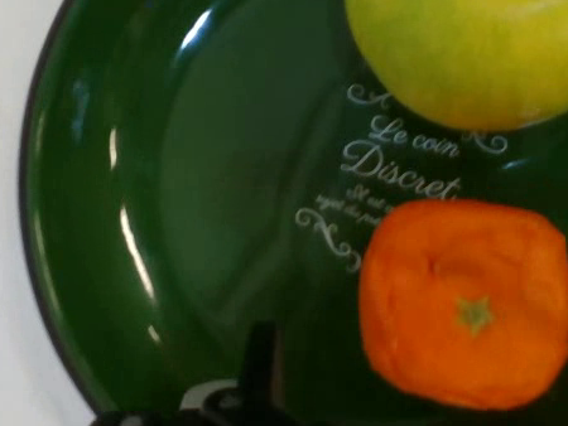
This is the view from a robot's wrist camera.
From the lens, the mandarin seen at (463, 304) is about 19.2 centimeters away.
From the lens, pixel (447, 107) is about 19.8 centimeters away.
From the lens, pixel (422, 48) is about 18.6 centimeters away.
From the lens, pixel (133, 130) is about 25.9 centimeters away.
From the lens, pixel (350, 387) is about 24.3 centimeters away.
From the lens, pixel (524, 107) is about 19.0 centimeters away.
